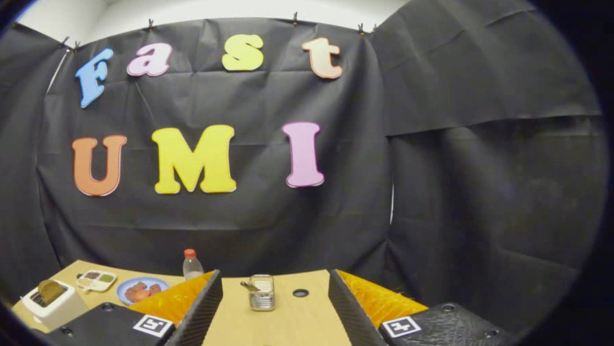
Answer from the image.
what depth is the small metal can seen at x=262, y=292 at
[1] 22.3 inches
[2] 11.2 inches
[1]
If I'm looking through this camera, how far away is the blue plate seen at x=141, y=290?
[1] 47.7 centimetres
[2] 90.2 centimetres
[1]
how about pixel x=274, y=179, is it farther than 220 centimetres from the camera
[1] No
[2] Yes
[1]
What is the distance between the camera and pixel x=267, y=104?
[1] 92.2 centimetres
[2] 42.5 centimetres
[1]
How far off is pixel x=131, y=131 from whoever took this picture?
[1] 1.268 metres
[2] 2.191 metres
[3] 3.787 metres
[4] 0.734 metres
[4]
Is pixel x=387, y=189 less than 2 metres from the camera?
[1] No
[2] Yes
[2]
